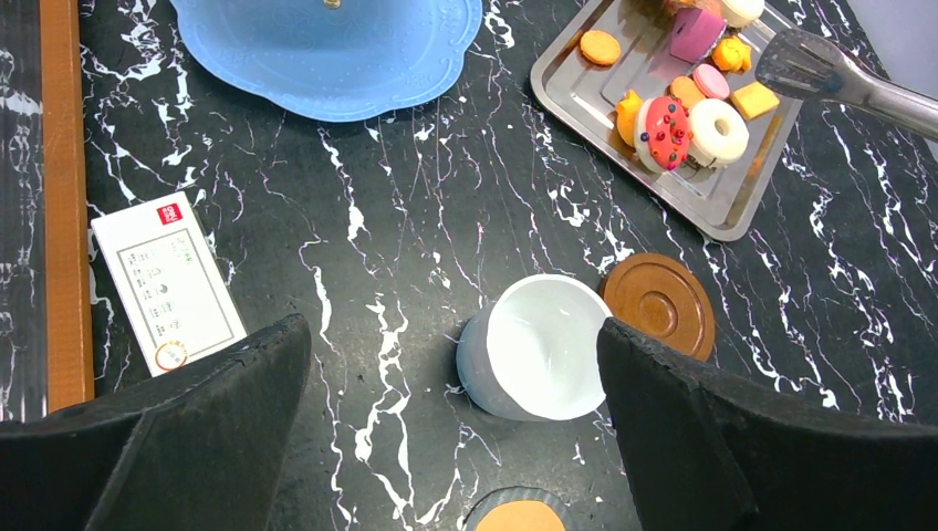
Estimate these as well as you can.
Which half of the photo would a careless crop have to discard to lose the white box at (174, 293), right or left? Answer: left
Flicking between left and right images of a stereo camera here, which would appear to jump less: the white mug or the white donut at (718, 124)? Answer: the white donut
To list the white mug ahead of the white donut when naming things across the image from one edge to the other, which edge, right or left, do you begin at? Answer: left
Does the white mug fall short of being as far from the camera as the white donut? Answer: yes
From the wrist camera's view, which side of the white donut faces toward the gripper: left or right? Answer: left
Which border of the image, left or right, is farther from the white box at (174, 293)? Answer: right
